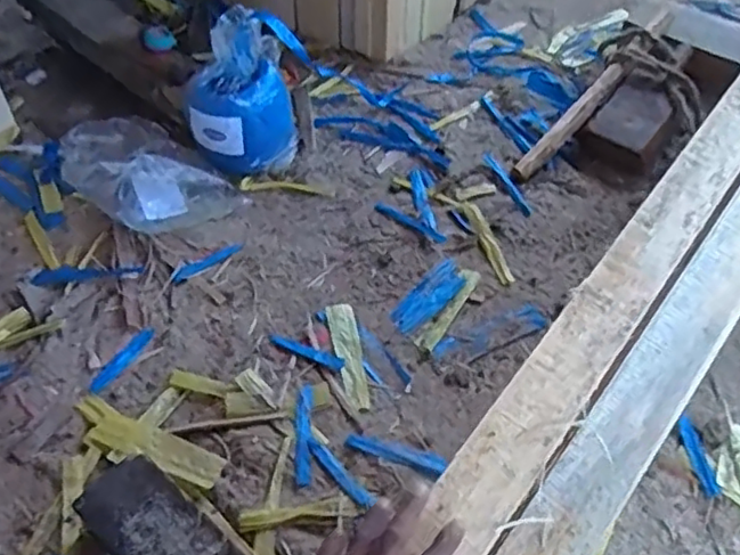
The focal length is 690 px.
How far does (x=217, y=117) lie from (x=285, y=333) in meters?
0.400

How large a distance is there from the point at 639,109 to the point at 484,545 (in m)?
0.947

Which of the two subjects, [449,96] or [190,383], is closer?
[190,383]

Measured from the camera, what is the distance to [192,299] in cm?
101.2

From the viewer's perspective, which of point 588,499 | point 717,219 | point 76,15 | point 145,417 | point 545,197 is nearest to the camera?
point 588,499

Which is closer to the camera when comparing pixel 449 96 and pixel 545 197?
pixel 545 197

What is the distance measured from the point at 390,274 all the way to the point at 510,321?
0.634ft

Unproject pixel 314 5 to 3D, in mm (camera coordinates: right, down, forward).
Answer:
(-120, -584, 1474)

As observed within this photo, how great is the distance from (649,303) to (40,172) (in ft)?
3.535

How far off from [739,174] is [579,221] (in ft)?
1.201

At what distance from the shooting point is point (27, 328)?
972mm

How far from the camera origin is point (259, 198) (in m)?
1.173

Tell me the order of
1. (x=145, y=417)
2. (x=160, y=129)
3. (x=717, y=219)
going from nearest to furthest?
1. (x=717, y=219)
2. (x=145, y=417)
3. (x=160, y=129)

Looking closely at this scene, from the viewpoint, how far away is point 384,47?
1.401 m

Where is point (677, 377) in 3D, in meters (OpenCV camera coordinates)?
(0.291, 0.095, 0.650)

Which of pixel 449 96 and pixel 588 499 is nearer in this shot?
pixel 588 499

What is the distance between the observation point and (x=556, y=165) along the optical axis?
1.208m

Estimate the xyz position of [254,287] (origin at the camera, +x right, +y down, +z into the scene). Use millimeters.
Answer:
(-173, 16, 1029)

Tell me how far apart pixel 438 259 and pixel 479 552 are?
58.1cm

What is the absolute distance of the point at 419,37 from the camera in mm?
1456

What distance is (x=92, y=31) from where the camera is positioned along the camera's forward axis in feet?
4.818

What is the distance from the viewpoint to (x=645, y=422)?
0.622 m

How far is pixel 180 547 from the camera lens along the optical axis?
69.8 cm
